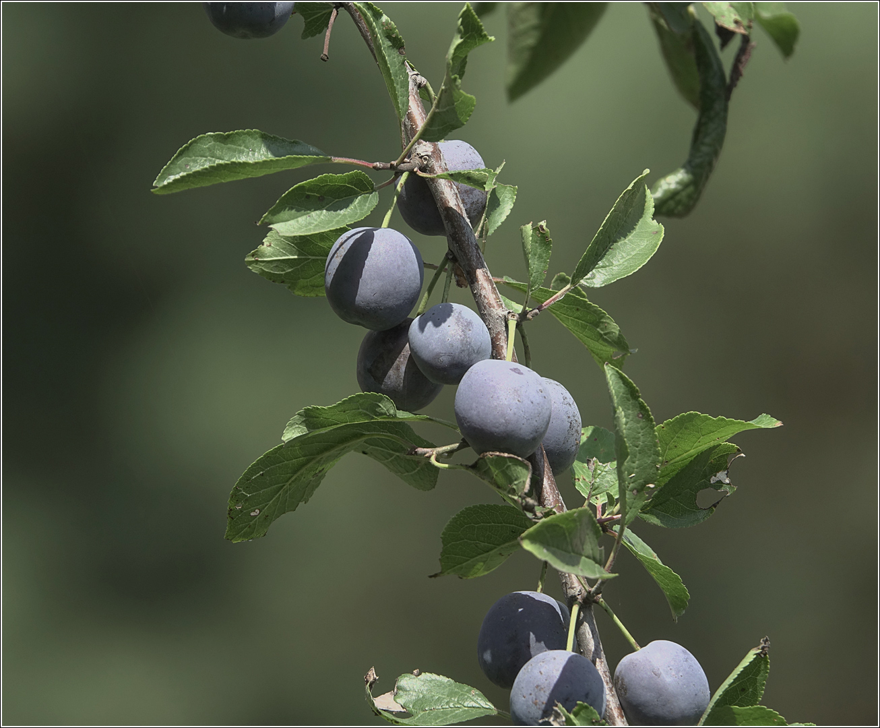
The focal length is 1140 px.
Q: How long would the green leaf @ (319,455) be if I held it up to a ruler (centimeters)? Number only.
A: 4.8
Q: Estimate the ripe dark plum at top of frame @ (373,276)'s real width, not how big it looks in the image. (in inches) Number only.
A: 1.0
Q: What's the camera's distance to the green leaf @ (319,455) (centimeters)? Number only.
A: 28.5
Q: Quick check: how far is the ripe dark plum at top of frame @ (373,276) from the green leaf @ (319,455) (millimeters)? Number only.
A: 47
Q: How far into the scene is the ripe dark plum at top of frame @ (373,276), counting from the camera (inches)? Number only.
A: 10.7
